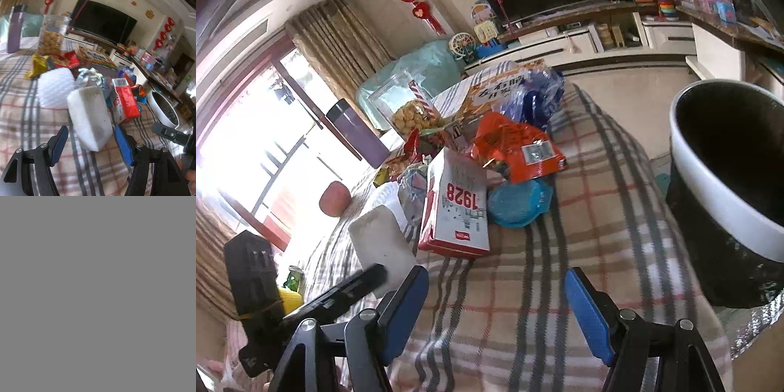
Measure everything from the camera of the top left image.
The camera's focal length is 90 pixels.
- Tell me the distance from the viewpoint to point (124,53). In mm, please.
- ~1592 millimeters
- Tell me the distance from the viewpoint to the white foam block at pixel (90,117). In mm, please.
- ~107 millimeters
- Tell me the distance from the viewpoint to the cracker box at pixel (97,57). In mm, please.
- ~343 millimeters
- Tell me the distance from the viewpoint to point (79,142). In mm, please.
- ~125 millimeters
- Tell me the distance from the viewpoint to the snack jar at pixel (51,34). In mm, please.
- ~221 millimeters
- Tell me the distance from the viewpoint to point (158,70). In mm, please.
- ~1397 millimeters
